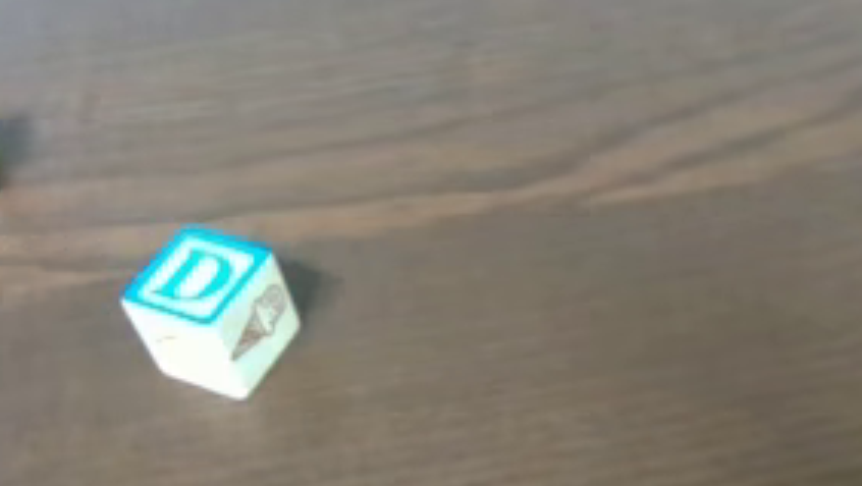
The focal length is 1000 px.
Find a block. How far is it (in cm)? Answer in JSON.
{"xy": [206, 301], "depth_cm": 25.3}
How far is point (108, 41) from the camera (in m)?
0.39
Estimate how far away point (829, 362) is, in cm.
27.2
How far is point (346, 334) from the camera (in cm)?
28.5
